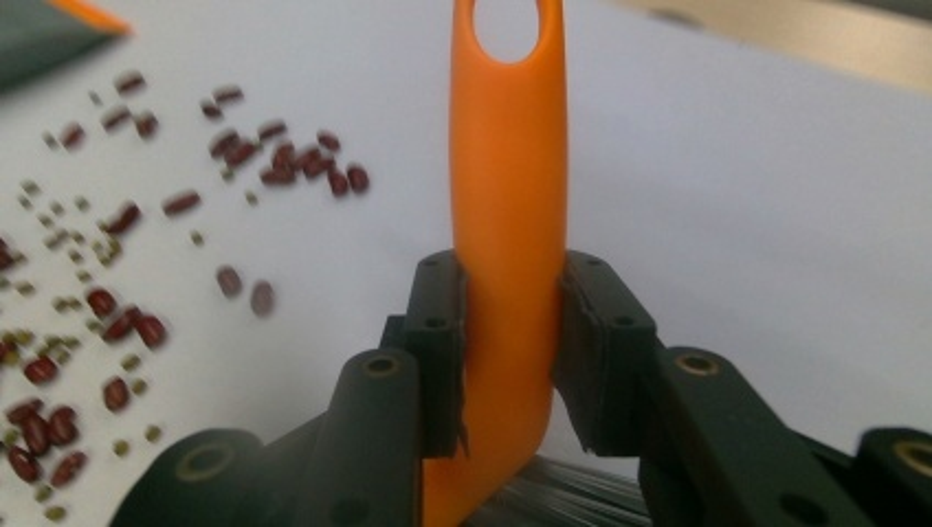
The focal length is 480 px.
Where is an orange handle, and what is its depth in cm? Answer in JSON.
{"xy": [508, 95], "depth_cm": 8.3}
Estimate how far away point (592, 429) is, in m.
0.08
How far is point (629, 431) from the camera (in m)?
0.08
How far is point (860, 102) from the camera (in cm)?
22.8
